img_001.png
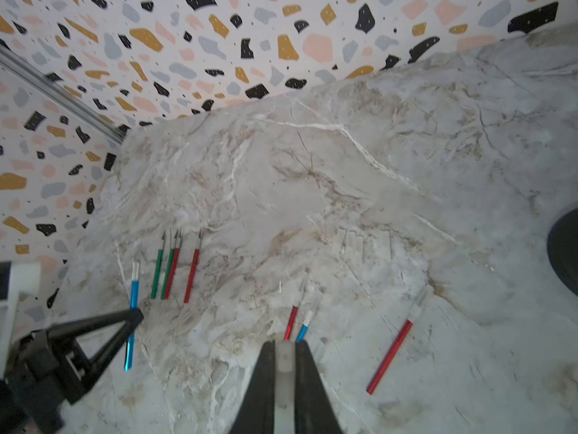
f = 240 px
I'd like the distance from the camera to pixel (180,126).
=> 662 millimetres
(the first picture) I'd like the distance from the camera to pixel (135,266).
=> 503 millimetres
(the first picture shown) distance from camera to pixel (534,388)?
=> 247 millimetres
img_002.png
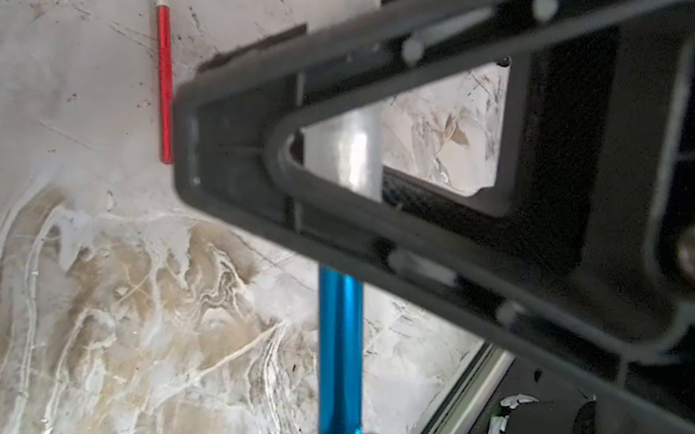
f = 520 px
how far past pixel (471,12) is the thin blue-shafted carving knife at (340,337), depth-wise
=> 31 millimetres
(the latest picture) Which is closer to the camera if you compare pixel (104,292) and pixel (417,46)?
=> pixel (417,46)
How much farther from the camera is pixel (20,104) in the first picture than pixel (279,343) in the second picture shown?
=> 289 millimetres
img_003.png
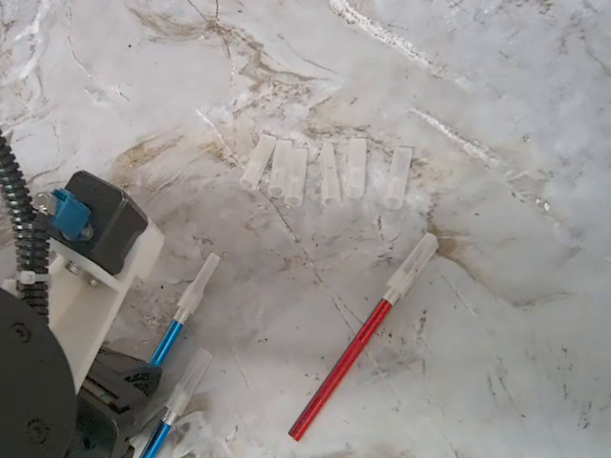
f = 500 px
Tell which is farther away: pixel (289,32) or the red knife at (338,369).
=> pixel (289,32)
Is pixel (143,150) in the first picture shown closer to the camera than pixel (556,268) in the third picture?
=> no
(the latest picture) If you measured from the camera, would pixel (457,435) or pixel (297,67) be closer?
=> pixel (457,435)
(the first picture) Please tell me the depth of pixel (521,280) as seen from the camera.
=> 280 millimetres
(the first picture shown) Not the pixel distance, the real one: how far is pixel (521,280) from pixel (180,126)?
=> 745 millimetres
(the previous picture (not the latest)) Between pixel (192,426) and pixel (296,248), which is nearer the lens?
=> pixel (296,248)
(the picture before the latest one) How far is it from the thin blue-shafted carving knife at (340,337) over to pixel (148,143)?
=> 230 millimetres
